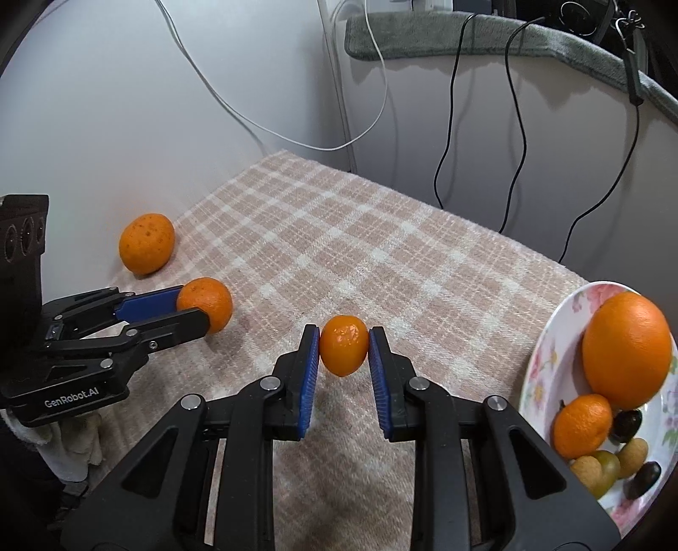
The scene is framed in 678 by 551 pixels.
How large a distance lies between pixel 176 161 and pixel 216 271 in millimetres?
181

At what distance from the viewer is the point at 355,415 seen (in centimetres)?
13.0

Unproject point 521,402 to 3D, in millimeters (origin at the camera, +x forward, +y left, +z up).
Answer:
(88, -84, -63)

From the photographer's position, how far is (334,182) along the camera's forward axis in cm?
27.6

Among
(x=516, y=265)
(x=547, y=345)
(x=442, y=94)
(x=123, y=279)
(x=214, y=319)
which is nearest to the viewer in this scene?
(x=547, y=345)

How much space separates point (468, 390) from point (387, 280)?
9.5cm

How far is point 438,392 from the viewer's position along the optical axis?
72 mm

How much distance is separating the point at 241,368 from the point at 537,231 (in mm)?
424

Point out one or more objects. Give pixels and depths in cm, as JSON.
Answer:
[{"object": "small orange fruit", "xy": [343, 351], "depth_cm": 10.9}, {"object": "flowered plate", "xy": [547, 352], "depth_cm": 10.1}]

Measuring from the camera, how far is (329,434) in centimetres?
12.5

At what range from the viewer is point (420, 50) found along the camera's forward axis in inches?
9.81

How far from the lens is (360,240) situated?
0.214 meters

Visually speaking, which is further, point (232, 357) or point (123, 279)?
point (123, 279)

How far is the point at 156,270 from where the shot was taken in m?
0.241

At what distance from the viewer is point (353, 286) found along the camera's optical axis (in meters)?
0.186

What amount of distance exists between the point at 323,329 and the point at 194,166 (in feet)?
1.008

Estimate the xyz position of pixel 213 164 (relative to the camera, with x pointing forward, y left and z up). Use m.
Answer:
(0.314, 0.180, 0.145)

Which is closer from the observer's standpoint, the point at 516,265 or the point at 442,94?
the point at 516,265
